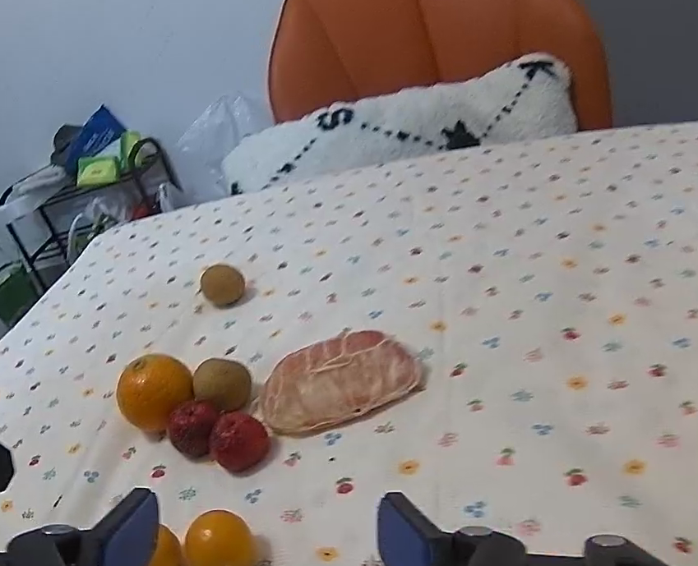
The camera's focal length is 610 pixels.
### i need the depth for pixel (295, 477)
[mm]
237 millimetres

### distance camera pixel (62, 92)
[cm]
193.7 centimetres

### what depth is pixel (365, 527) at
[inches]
8.2 inches

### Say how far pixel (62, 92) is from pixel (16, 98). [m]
0.210 metres

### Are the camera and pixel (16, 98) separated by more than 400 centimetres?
no

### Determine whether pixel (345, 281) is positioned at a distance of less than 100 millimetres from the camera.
no

